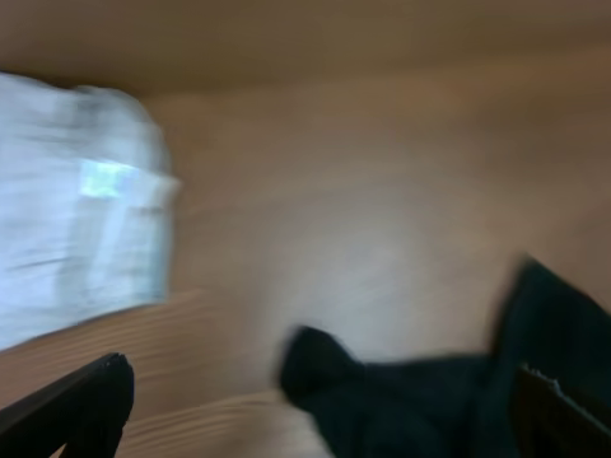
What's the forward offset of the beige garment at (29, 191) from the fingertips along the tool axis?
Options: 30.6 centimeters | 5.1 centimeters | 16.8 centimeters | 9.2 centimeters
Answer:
30.6 centimeters
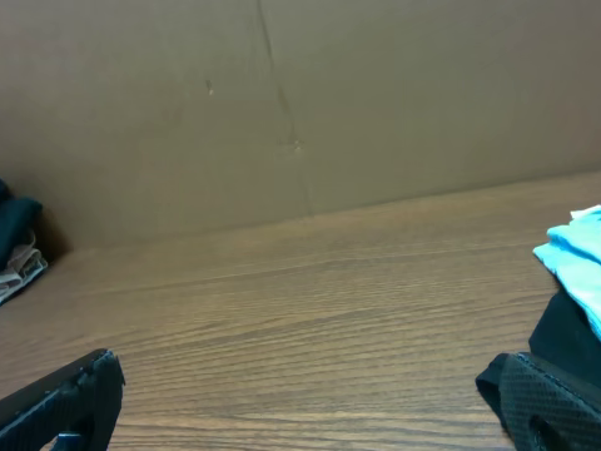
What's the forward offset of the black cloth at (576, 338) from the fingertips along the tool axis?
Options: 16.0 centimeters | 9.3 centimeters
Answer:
16.0 centimeters
